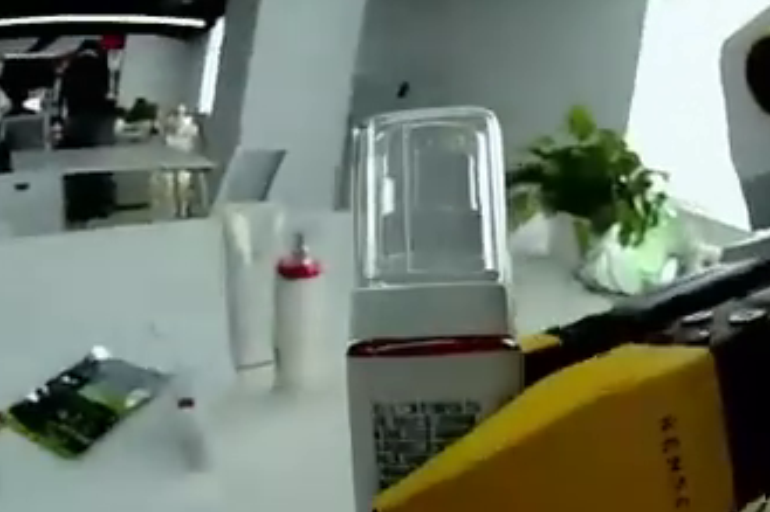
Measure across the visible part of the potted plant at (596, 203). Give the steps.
Physical size ≈ 34.1 cm
Edges: (532, 146), (640, 242)
Size in the image = √((640 - 532)² + (242 - 146)²) = 144 px
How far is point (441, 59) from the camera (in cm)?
302.6
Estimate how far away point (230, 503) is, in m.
0.315
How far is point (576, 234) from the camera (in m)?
1.066
